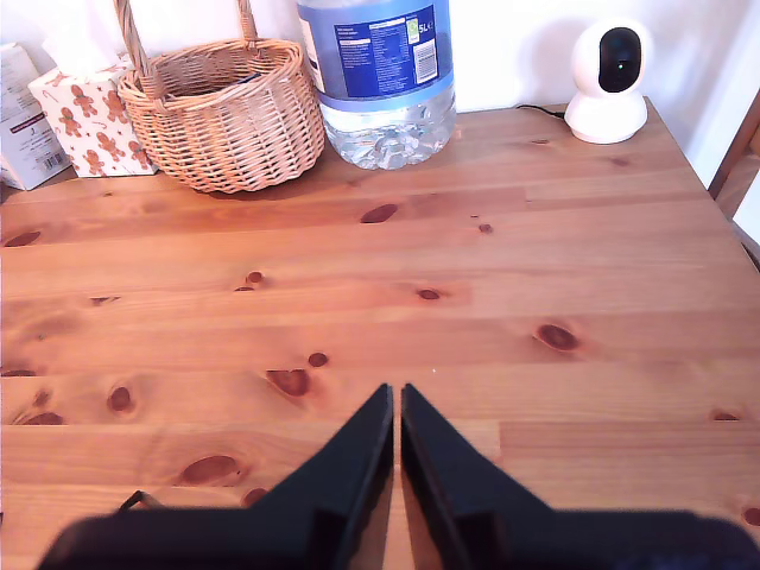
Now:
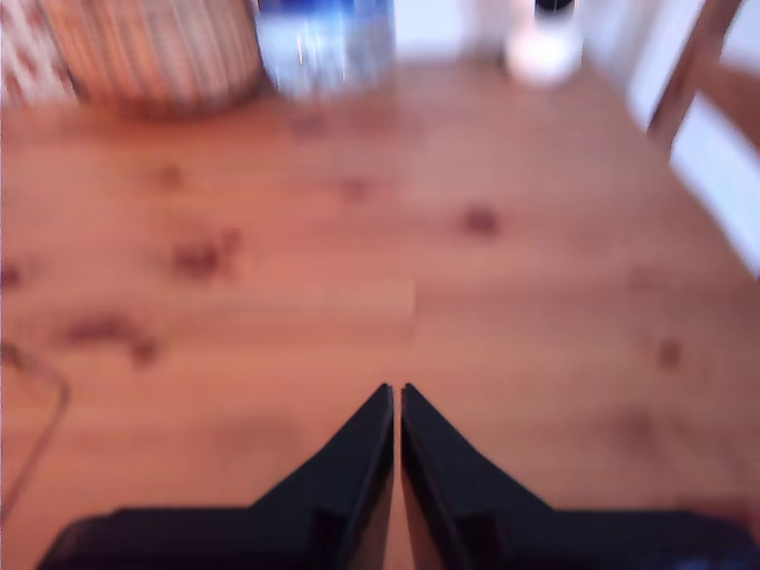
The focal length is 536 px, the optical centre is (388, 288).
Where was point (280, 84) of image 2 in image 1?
[343, 155]
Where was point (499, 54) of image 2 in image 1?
[558, 111]
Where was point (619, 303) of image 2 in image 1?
[700, 446]
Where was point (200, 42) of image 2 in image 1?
[270, 127]
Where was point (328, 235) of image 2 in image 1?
[404, 347]
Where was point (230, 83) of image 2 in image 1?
[297, 160]
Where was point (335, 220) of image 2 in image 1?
[410, 328]
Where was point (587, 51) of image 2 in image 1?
[650, 107]
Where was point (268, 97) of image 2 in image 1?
[332, 169]
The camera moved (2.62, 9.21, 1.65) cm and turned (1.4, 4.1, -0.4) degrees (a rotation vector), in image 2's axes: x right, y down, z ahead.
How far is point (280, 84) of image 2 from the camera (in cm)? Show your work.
Same point in image 1: (343, 155)
Lens distortion: small
Corrected for the turn = (343, 155) rotated by (-1.4, -4.1, 0.4) degrees = (305, 167)
Parallax in y = 167 - 84 = 83 px
Pixels from centre = 167 - 288 = -121 px
Depth = (focal length · move down - pixels from centre · move ahead) / parallax = (536 · 9.21 - (-121) · 1.65) / 83 = (4936.56 - (-199.65)) / 83 = 5136.21 / 83 = 61.9 cm
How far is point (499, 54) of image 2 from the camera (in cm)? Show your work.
Same point in image 1: (558, 111)
Lens distortion: small
Corrected for the turn = (558, 111) rotated by (-1.4, -4.1, 0.4) degrees = (517, 130)
Parallax in y = 130 - 54 = 76 px
Pixels from centre = 130 - 288 = -158 px
Depth = (focal length · move down - pixels from centre · move ahead) / parallax = (536 · 9.21 - (-158) · 1.65) / 76 = (4936.56 - (-260.7)) / 76 = 5197.26 / 76 = 68.4 cm
